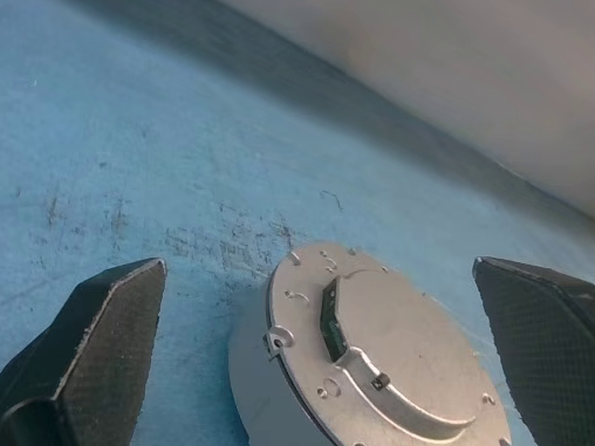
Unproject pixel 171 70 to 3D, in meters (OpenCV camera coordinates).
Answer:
(-0.094, -0.114, 0.346)

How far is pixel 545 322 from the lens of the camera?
0.263ft

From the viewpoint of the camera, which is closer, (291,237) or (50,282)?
(50,282)

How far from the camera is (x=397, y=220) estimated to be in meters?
0.375

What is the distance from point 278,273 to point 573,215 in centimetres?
73.5

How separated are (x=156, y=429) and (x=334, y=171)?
10.80 inches

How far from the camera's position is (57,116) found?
24.0 centimetres

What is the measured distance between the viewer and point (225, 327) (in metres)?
0.191

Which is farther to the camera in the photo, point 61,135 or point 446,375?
point 61,135

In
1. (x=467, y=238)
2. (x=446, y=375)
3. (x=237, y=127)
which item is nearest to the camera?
(x=446, y=375)

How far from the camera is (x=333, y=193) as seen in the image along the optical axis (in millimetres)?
349

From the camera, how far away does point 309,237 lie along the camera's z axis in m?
0.283

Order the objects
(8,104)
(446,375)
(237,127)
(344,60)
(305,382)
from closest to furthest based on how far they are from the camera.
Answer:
(305,382) → (446,375) → (8,104) → (237,127) → (344,60)

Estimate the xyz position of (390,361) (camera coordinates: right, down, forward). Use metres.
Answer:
(0.030, 0.044, 0.146)

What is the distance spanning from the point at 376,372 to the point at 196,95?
0.872 feet

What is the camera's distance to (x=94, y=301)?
7.2 cm

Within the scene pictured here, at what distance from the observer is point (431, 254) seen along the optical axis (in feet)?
1.174

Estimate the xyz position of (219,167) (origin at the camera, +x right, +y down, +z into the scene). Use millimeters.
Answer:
(-48, -34, 291)

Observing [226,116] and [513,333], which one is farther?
[226,116]

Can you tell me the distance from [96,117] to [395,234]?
22.0 cm

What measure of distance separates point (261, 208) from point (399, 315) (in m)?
0.132

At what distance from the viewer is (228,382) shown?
0.559 feet

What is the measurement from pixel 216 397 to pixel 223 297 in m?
0.052
